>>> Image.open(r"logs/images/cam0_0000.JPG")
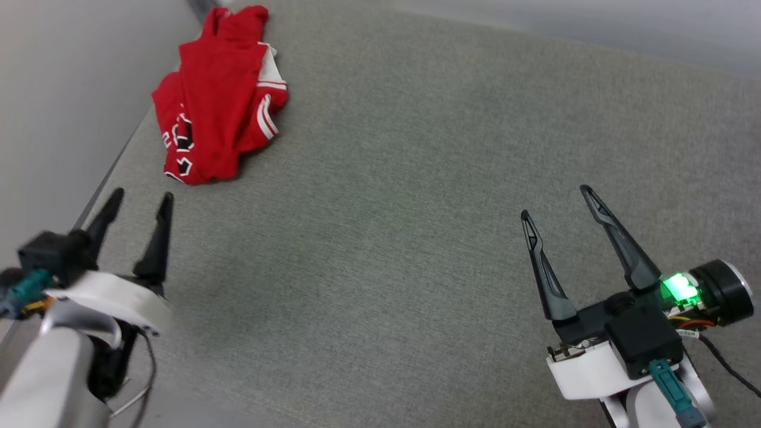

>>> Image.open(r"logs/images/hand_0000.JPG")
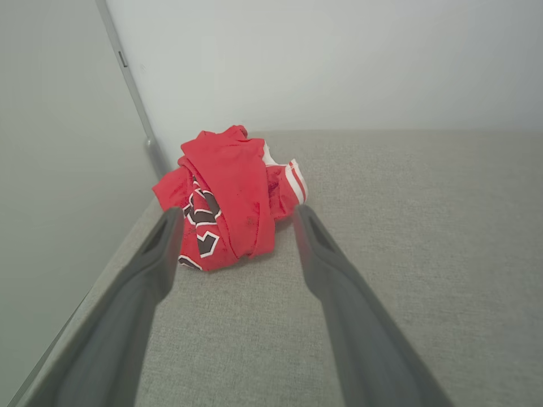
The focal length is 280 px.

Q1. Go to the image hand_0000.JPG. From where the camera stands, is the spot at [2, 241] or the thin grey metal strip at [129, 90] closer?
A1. The spot at [2, 241]

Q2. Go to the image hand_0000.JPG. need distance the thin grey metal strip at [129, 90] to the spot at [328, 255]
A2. 744 mm

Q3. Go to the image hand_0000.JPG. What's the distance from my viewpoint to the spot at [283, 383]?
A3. 191 mm

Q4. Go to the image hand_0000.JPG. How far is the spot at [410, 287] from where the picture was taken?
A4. 231 mm

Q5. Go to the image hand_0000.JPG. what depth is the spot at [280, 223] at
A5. 301 mm

